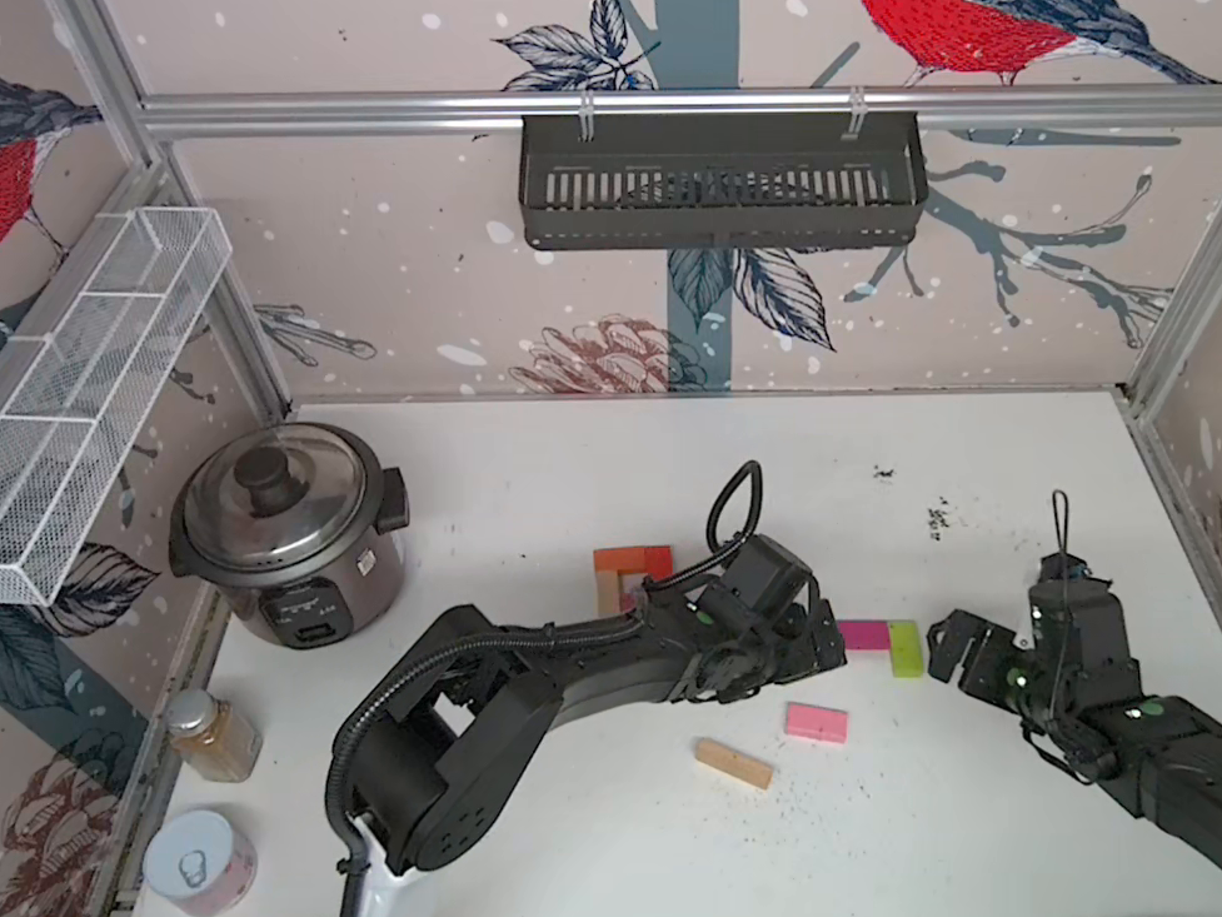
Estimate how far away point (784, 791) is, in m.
0.89
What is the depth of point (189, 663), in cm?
104.3
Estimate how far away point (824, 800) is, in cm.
89.3
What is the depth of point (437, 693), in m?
0.57
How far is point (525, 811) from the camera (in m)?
0.89
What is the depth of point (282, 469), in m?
0.88
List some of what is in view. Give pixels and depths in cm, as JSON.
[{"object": "slanted wood block", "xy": [716, 756], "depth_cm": 90.6}, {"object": "pink drink can", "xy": [196, 860], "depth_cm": 80.1}, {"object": "glass spice jar", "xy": [209, 732], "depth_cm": 84.3}]
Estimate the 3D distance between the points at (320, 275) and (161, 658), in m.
0.49
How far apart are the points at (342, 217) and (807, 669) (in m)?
0.74
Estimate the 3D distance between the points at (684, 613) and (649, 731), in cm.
24.7
